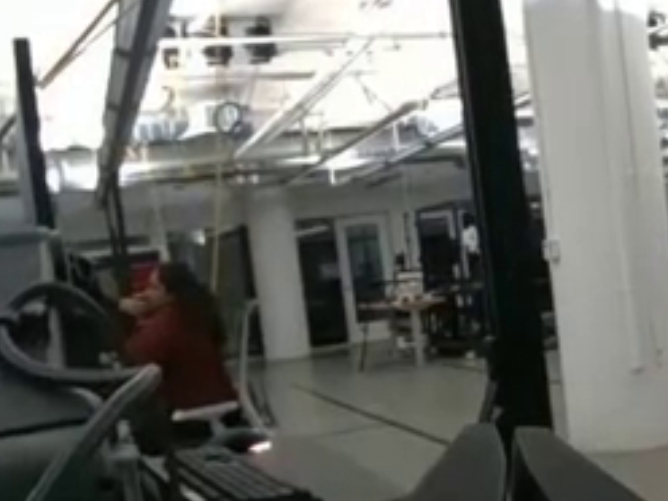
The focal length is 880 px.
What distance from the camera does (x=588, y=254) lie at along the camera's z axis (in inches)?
141.16

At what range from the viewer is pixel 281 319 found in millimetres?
5111

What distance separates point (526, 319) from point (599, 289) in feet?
10.065

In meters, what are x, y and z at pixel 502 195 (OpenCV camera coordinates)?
(0.130, -0.042, 0.667)

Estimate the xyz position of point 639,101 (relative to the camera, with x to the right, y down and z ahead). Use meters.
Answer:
(1.297, -0.632, 3.626)

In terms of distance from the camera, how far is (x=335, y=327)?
511.9 centimetres

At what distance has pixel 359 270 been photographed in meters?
5.152

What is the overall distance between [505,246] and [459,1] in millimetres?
195

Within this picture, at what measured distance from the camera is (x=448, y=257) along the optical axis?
16.673 ft

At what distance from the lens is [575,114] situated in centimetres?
361.4

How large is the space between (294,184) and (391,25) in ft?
3.478

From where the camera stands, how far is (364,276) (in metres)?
5.146

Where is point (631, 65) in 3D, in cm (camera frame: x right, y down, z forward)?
(125.9, -77.7, 362.6)

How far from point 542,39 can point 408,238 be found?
1.720 m

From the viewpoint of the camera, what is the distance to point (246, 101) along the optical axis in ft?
17.010

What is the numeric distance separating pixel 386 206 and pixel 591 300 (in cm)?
182.8

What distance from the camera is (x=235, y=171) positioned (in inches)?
204.42
